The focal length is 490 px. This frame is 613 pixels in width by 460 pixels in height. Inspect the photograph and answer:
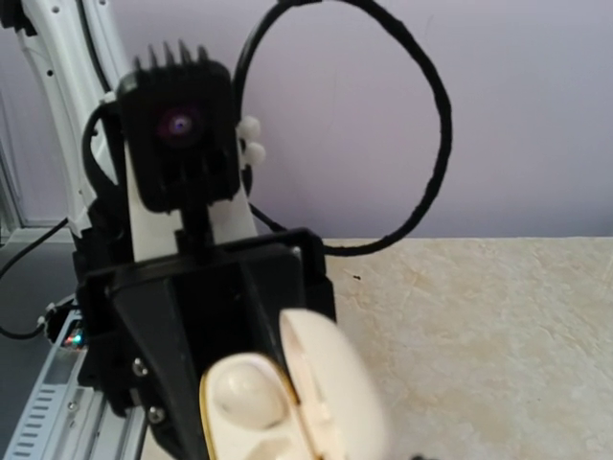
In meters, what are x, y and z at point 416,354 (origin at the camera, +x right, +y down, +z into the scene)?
(0.126, 0.136, 0.521)

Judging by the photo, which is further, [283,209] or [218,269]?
[283,209]

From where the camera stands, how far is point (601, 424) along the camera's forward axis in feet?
1.421

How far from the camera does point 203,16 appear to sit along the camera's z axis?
1.886 feet

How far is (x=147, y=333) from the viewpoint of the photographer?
0.147 metres

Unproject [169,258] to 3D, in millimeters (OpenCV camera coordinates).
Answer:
(-52, 11, 188)

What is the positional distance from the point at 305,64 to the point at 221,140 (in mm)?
495

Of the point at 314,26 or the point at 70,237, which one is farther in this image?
the point at 70,237

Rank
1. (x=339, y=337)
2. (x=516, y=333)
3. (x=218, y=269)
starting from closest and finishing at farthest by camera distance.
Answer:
(x=339, y=337)
(x=218, y=269)
(x=516, y=333)

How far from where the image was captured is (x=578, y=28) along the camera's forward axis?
1.911 feet

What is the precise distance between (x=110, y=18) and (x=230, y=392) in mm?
308

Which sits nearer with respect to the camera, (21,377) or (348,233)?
(21,377)

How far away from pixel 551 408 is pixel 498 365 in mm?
74

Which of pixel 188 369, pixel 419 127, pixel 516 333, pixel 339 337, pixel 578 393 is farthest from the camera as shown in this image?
pixel 419 127

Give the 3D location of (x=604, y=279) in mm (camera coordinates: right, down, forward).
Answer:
(432, 70, 628)

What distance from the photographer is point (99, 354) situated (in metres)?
0.176

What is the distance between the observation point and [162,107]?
5.57 inches

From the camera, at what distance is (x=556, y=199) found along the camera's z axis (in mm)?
738

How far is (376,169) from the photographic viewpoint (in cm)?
70.0

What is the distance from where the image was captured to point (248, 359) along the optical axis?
0.122 metres

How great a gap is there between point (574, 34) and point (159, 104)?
25.64 inches

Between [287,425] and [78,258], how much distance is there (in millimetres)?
399

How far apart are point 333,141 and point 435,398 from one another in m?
0.369
